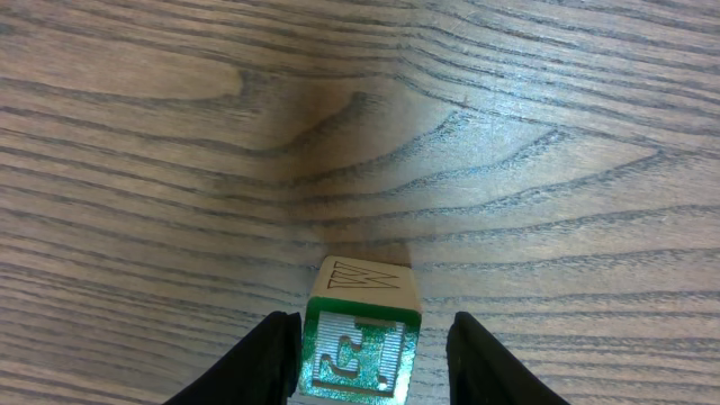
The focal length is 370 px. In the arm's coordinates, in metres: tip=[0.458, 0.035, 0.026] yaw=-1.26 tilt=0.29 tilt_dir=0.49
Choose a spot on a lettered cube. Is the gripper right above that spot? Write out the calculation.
Lettered cube: at (363, 305)
Going straight down, the gripper lands at: (357, 332)
Offset right in the picture ≈ 0.001 m
Offset up in the picture ≈ 0.007 m
Picture right, in the arm's axes = (cos(yaw), sin(yaw)) = (cos(-1.26), sin(-1.26)) = (0.306, -0.952)
Picture up, in the arm's axes = (-sin(yaw), cos(yaw)) = (0.952, 0.306)
Move = offset right × picture right + offset up × picture up = 0.001 × (0.306, -0.952) + 0.007 × (0.952, 0.306) = (0.007, 0.001) m
Goal = tip + move = (0.458, 0.035) + (0.007, 0.001) = (0.465, 0.036) m
Distance to move = √(0.007² + 0.001²) = 0.007 m
Lined up (within 0.02 m)? 0.007 < 0.02, so yes
